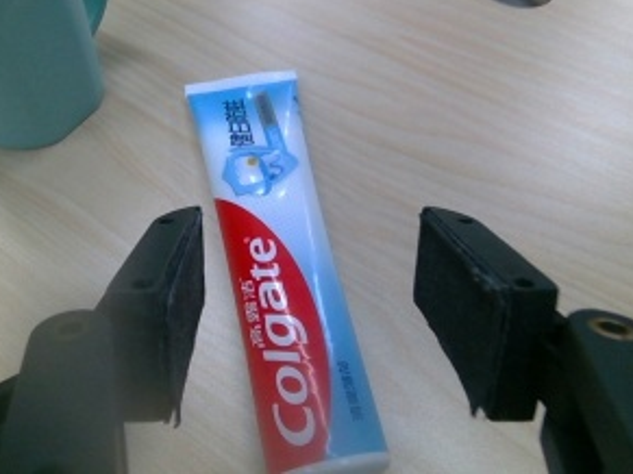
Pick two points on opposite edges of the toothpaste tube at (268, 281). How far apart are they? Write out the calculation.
Real span ~ 3.7 cm
Edges: (232, 289), (334, 267)
Span in the image = sqrt((334 - 232)**2 + (289 - 267)**2) = 104 px
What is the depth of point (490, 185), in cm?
21.9
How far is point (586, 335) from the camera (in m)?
0.07
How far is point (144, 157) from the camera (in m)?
0.23
